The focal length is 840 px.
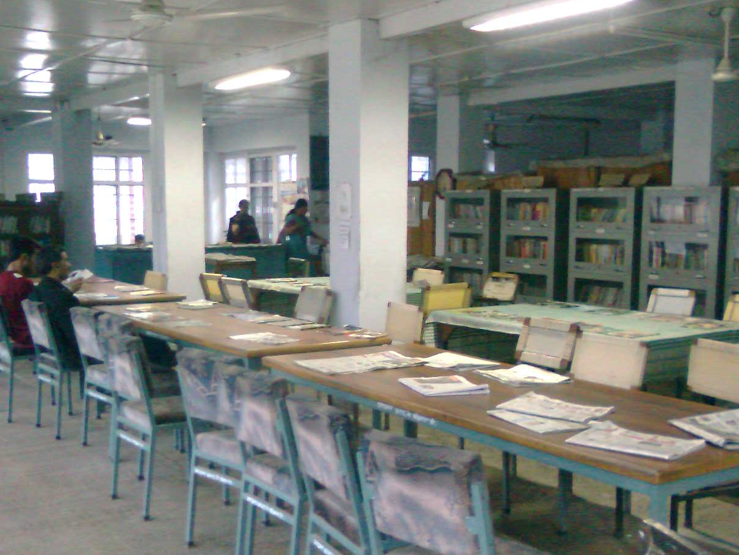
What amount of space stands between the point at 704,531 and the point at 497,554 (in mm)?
2039

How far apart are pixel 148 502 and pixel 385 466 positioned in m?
2.22

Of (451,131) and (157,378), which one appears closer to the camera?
(157,378)

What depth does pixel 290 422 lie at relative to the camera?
2975 mm

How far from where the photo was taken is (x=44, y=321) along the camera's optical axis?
5.53m

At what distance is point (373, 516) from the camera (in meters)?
2.43

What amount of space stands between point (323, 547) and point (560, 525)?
5.14 feet

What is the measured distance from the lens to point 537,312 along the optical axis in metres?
6.52

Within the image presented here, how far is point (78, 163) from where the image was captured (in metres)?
12.9

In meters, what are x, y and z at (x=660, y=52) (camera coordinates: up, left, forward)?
(2.19, -2.85, 8.30)

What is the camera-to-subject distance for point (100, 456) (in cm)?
520

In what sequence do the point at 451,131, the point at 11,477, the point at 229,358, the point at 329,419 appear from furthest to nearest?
the point at 451,131
the point at 11,477
the point at 229,358
the point at 329,419

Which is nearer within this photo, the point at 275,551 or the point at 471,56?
the point at 275,551

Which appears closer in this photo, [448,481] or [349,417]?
[448,481]

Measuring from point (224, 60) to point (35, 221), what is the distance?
5.43 metres

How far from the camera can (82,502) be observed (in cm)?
437

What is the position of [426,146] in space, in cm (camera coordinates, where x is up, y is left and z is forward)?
(251, -110, 1620)

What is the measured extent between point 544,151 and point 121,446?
12170mm

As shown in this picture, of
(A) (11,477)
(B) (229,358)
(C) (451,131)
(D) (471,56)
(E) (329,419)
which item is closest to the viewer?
(E) (329,419)

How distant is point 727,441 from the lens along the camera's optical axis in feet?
8.73

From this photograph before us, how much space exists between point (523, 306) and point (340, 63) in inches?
99.8

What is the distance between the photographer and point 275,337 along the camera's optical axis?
4.83 meters

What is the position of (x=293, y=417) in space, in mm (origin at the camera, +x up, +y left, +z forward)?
(-473, 258, 2820)
